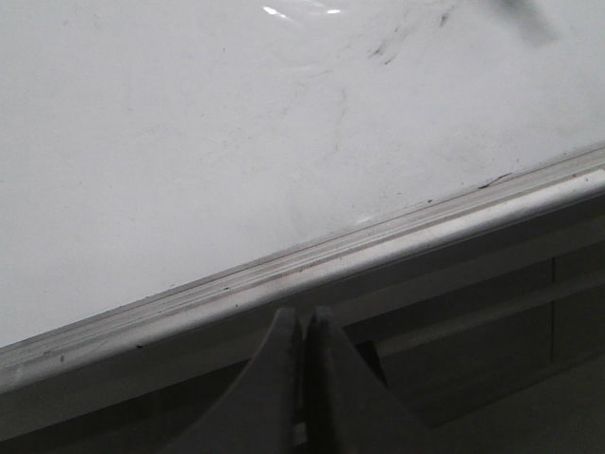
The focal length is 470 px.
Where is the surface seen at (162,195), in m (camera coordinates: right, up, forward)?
(-0.060, 0.014, 0.203)

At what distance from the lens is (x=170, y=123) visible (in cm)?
20.4

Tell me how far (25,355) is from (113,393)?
0.040 meters

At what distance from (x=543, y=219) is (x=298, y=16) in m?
0.135

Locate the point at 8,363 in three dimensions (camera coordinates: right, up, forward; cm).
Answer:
(-12.4, -5.7, 20.1)

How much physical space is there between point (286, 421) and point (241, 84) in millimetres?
164

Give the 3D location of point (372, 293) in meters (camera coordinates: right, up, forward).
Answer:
(0.029, -0.028, 0.197)

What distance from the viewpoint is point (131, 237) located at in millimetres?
203

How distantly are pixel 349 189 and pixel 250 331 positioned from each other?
0.073 metres

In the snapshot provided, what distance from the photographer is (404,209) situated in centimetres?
19.7

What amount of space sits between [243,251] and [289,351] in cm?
11.4

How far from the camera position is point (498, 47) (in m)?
0.199

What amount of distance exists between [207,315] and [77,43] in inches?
5.24

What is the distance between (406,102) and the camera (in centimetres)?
20.0

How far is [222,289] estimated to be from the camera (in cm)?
19.9

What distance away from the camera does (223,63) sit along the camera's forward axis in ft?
0.670

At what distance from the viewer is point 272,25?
8.05 inches

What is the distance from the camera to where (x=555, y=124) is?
0.643 feet
